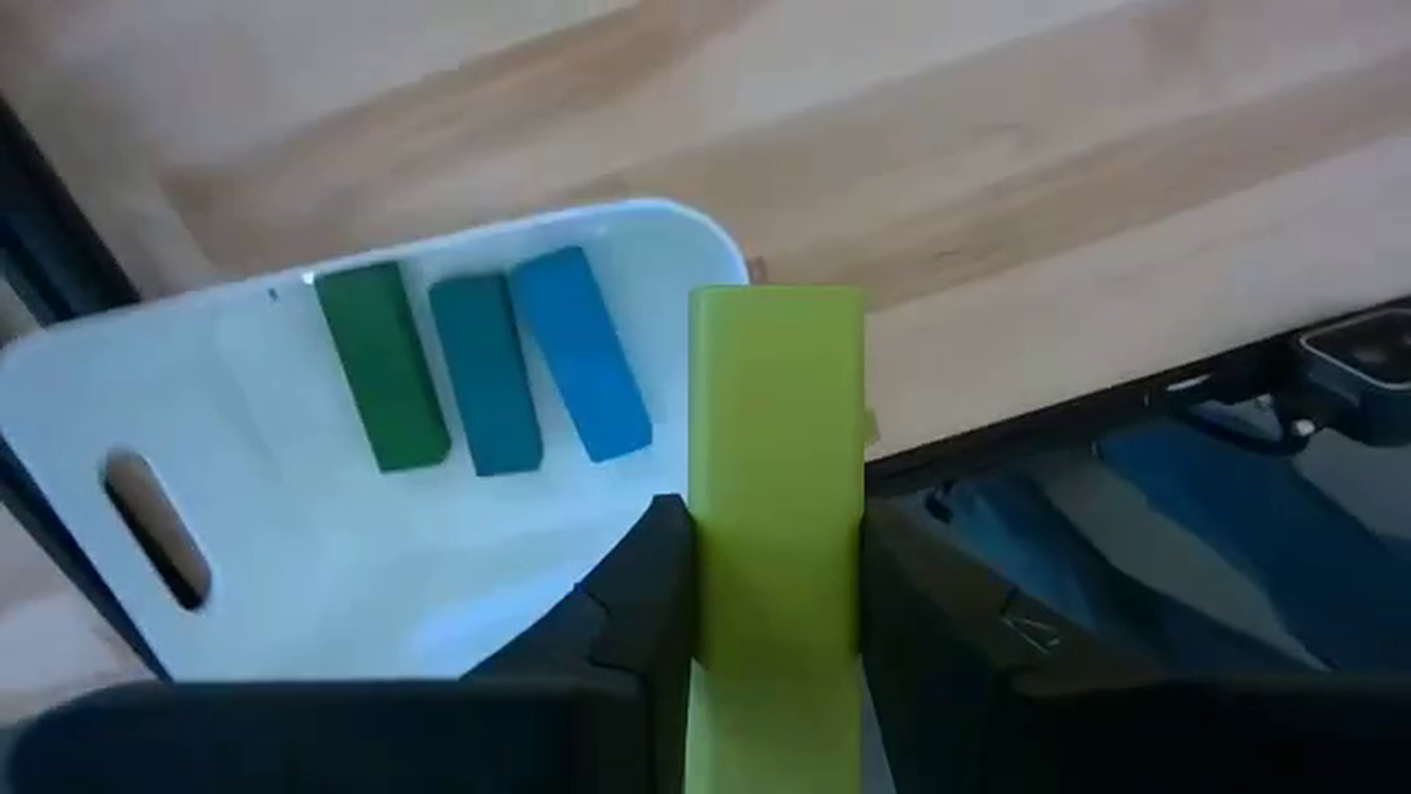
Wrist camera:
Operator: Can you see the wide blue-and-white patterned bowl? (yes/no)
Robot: no
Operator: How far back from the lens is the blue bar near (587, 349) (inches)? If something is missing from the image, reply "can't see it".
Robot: roughly 9.9 inches
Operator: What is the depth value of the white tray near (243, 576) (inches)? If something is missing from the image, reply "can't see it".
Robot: roughly 10.2 inches
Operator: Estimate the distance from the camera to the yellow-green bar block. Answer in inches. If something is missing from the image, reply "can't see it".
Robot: roughly 3.8 inches
